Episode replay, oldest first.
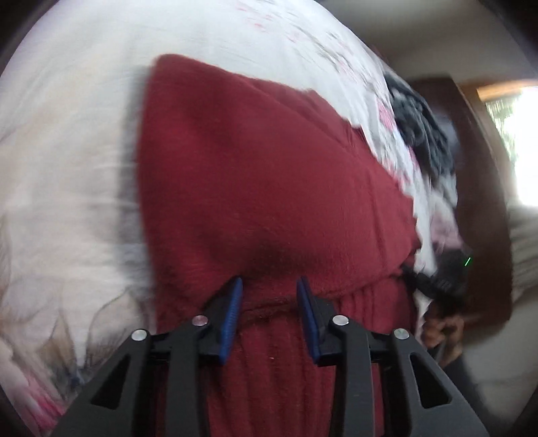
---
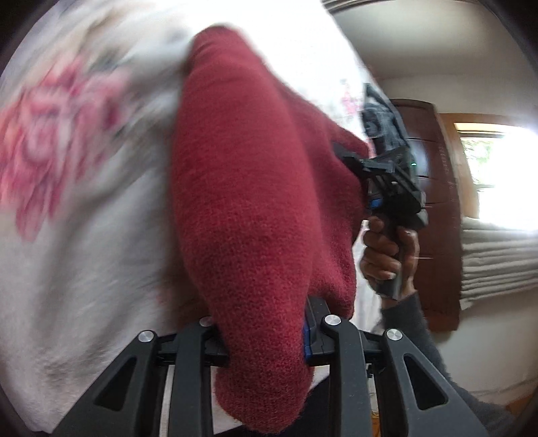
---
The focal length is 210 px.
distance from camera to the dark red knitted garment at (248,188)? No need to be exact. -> about 8 centimetres
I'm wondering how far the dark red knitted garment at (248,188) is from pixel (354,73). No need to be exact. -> about 108 centimetres
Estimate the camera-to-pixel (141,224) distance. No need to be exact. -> about 12 centimetres
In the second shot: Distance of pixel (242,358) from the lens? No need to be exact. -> about 6 centimetres
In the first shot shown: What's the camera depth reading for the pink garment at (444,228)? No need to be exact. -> about 60 centimetres
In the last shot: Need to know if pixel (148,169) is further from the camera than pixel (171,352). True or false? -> true
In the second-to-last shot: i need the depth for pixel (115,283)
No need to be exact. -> about 7 centimetres
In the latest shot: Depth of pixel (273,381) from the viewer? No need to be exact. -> about 6 centimetres
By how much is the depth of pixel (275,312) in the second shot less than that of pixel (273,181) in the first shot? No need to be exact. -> 5 centimetres
